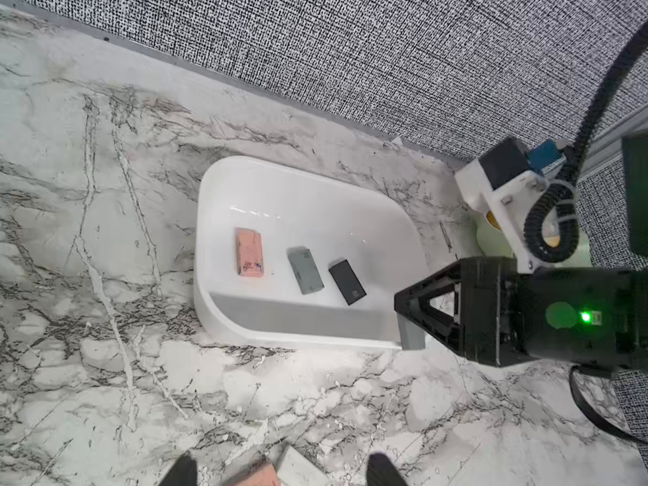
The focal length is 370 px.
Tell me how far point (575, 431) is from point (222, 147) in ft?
1.835

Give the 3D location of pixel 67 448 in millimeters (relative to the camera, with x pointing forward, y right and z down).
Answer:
(219, -173, 130)

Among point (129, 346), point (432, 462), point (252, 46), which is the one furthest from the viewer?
point (252, 46)

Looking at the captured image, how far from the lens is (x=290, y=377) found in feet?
1.079

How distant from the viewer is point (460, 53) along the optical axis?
534 mm

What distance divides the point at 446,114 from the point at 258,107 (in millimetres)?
309

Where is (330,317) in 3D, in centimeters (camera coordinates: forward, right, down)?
(37.9, 0.5, 7.4)

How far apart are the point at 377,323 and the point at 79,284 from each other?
0.293 metres

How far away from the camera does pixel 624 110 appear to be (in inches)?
27.25

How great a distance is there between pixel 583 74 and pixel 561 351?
52.7cm

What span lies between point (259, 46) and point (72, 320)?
0.370 m

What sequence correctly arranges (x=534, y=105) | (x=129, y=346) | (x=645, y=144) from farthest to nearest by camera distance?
(x=534, y=105), (x=129, y=346), (x=645, y=144)

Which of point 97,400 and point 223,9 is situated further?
point 223,9

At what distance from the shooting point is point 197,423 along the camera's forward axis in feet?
0.882

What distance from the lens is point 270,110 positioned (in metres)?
0.470

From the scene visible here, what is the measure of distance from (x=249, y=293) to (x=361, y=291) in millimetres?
128

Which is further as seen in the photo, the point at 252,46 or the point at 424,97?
the point at 424,97

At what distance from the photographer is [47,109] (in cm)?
31.3

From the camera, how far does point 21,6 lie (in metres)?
0.344

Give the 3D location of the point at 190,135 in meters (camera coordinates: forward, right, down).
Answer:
(0.387, -0.146, -0.108)

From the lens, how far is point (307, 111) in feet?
1.669

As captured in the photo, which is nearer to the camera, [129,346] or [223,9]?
[129,346]

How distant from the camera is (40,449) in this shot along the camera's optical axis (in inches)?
8.30
